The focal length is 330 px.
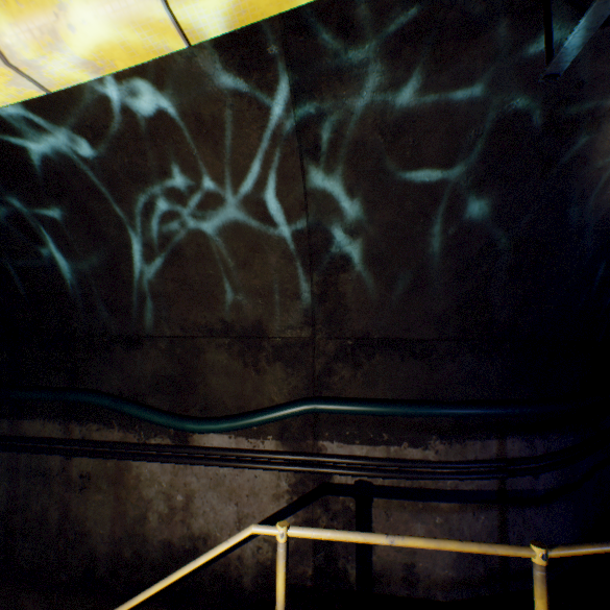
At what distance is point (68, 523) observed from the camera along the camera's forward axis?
3.37 m

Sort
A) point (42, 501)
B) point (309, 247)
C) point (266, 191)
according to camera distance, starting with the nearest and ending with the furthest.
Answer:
point (266, 191) < point (309, 247) < point (42, 501)

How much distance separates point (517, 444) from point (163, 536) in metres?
3.50

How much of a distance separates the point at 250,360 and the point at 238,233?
1201 mm

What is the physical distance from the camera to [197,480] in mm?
3224

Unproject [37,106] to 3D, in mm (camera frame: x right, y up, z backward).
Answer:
(-1771, 1307, -2231)

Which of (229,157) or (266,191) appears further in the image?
(266,191)

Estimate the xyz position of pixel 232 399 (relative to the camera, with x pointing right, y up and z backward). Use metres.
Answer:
(-0.71, -0.93, -3.23)

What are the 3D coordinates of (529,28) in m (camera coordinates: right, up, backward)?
(1.12, 1.38, -1.70)

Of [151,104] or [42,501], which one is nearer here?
[151,104]

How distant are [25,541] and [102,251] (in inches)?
124

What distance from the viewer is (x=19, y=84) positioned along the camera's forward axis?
106cm

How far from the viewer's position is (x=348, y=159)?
2.35m

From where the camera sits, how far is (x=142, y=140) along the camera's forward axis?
93.5 inches

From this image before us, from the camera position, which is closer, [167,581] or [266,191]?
[167,581]

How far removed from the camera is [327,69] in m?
1.92

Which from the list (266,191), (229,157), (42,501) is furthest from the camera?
(42,501)

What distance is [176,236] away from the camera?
2.92 meters

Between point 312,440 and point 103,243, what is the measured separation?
2.64 metres

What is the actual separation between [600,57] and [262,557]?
4.38m

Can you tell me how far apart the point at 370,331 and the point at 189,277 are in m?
1.74

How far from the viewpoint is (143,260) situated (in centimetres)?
308

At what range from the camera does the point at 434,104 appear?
204 centimetres
